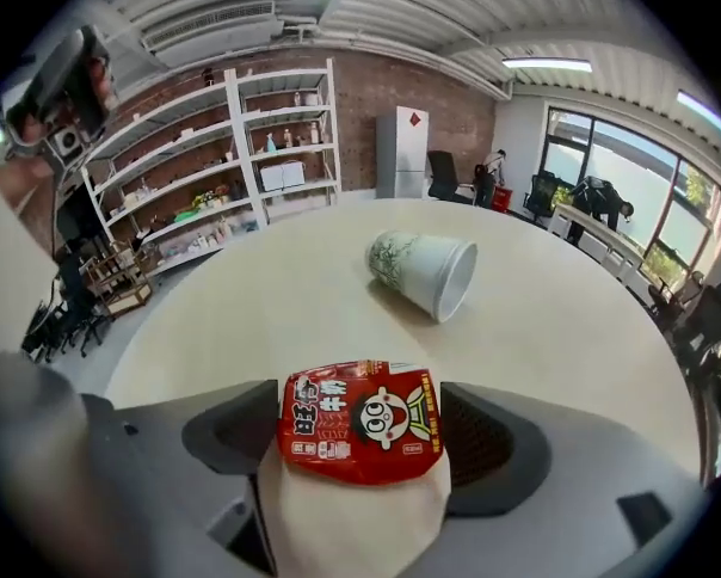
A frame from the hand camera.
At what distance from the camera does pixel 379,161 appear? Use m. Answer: 2.48 meters from the camera.
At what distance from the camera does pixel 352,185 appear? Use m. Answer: 2.70 meters from the camera.
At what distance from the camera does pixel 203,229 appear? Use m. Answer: 1.96 meters from the camera.
